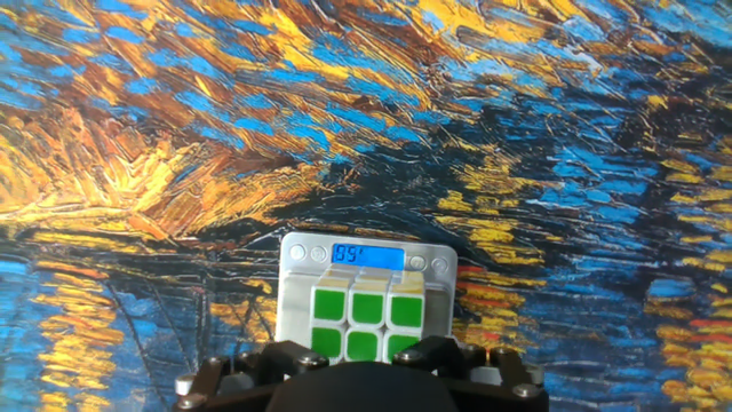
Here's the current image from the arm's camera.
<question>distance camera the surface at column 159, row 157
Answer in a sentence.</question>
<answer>It's roughly 32.1 cm from the lens.</answer>
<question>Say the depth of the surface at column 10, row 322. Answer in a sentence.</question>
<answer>The camera is 34.2 cm from the surface at column 10, row 322.</answer>
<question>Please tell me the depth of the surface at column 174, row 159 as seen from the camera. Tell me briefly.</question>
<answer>32.1 cm.</answer>
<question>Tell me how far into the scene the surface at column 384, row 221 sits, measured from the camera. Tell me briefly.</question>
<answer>About 31.4 cm.</answer>
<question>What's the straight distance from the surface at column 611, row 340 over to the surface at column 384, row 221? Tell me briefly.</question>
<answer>Just about 15.1 cm.</answer>
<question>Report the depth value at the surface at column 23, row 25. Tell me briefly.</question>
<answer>Depth: 32.0 cm.</answer>
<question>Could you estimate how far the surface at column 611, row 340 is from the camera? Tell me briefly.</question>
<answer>Maybe 30.8 cm.</answer>
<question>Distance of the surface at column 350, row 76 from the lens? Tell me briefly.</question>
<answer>Somewhere near 30.6 cm.</answer>
